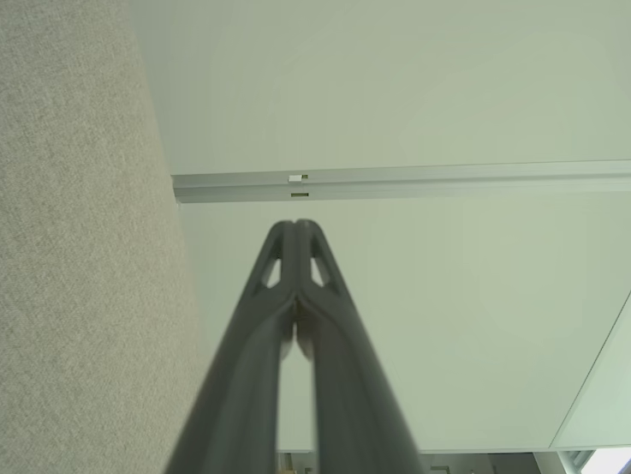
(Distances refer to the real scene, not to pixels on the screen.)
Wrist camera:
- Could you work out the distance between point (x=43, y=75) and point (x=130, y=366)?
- Looks like 8.0 inches.
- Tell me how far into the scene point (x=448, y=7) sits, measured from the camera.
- About 20.4 inches.
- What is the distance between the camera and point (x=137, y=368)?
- Looks like 12.3 inches.
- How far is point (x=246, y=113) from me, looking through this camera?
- It's about 25.3 inches away.
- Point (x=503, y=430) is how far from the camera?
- It's roughly 43.9 inches from the lens.
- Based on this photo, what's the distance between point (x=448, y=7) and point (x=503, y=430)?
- roughly 40.4 inches
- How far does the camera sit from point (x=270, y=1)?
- 21.5 inches, roughly.
